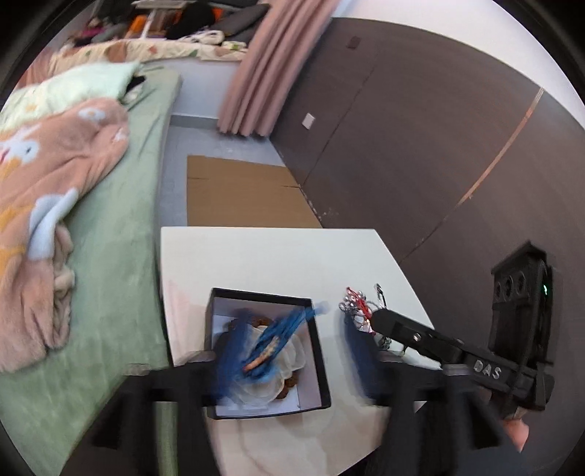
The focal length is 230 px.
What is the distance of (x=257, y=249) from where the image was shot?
32.5 centimetres

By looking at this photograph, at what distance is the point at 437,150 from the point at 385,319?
0.786m

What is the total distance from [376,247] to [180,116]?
1591 millimetres

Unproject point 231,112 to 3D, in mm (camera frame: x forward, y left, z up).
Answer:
(1254, 420, 949)

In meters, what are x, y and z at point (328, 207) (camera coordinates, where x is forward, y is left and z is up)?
(1.155, -0.177, 0.244)

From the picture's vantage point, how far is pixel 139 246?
0.243 metres

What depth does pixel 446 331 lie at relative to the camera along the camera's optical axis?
63.6 cm

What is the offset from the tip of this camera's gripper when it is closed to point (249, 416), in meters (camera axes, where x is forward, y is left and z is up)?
(0.009, 0.034, -0.091)

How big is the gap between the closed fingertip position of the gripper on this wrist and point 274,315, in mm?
118

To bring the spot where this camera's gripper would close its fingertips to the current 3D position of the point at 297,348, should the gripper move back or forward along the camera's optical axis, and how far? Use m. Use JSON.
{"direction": "forward", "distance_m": 0.093}

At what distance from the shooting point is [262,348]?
188 millimetres

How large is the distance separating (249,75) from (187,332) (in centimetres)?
149.7

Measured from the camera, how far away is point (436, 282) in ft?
2.230

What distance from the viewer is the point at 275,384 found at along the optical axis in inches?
7.08

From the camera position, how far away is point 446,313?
2.107 feet

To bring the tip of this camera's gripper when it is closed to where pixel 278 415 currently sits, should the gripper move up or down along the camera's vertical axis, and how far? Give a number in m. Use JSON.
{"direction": "down", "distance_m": 0.096}

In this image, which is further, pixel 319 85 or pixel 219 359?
pixel 319 85

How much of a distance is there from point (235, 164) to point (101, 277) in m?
1.213

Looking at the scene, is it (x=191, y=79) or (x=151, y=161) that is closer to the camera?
(x=151, y=161)

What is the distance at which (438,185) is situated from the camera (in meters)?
0.652

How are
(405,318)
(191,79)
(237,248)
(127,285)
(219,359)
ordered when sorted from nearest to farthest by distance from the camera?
(219,359)
(405,318)
(127,285)
(237,248)
(191,79)

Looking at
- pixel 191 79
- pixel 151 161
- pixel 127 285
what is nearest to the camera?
pixel 127 285

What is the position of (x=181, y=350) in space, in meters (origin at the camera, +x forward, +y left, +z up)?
(0.193, 0.114, -0.098)

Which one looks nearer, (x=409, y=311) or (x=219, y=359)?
(x=219, y=359)

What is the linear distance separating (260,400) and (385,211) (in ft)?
2.808

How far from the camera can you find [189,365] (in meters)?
0.068

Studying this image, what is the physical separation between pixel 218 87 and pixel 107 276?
1.569 m
